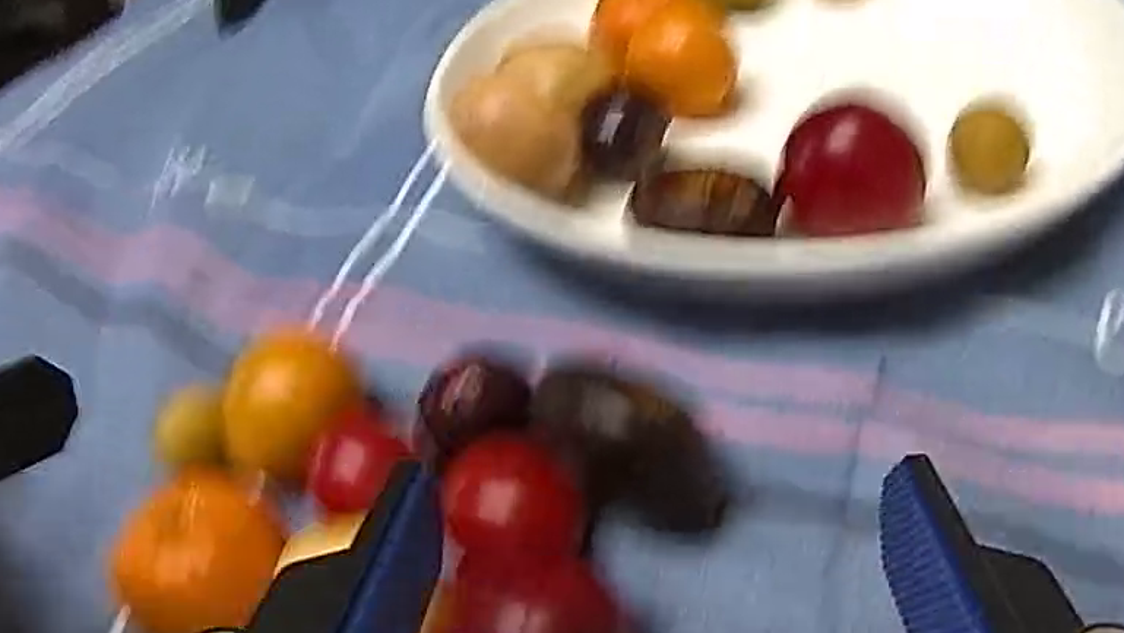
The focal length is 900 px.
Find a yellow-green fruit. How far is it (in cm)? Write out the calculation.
Position in the image: (990, 141)
Opposite edges: (989, 100), (989, 195)
Size in the image = 195 - 100 = 95 px
True size ≈ 2.8 cm
Depth = focal length × true size / size in the image = 900 × 2.8 / 95 = 26.5 cm
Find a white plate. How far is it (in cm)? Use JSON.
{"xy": [974, 8], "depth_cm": 34.0}
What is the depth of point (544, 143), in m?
0.26
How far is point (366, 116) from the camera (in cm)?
36.1
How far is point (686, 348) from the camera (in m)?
0.24
